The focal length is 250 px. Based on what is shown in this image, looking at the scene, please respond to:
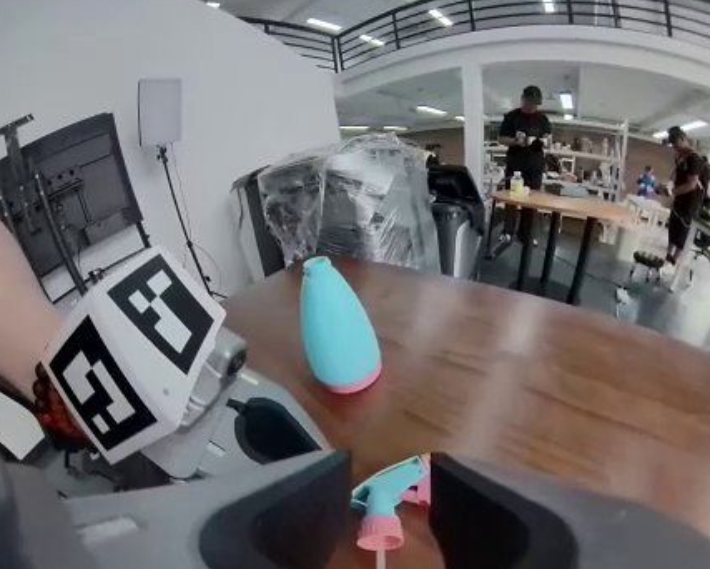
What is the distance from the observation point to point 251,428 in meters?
0.16

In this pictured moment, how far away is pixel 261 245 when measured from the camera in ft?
5.55

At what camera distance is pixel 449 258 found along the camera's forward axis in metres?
1.57

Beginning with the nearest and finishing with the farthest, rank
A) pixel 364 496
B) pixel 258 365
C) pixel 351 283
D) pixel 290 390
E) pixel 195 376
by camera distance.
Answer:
pixel 195 376 < pixel 364 496 < pixel 290 390 < pixel 258 365 < pixel 351 283

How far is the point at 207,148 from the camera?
164.0 cm

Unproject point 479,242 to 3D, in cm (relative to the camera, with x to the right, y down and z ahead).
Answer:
(89.8, -33.4, 171.0)

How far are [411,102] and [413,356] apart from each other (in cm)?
565.3

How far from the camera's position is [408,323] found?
0.37m

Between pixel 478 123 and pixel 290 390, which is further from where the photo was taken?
pixel 478 123

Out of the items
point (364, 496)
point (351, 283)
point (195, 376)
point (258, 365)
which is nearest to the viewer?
point (195, 376)

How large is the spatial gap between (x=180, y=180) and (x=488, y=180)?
12.141ft

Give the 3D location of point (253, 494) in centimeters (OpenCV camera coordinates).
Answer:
(-2.9, 5.4, 5.1)

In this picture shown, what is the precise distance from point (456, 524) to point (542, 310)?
383mm

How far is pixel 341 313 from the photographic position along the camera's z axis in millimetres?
245

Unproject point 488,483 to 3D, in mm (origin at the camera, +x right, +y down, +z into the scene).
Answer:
(43, 64, 59)

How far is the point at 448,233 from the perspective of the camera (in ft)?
4.96

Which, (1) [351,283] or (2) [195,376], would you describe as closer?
(2) [195,376]

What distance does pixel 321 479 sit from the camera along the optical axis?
0.07m

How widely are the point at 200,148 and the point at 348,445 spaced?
208.8cm

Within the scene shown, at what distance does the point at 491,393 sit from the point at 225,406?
0.25m

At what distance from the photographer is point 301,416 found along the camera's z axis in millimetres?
184

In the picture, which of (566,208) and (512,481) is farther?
(566,208)

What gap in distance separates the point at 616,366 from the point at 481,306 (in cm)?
21.7
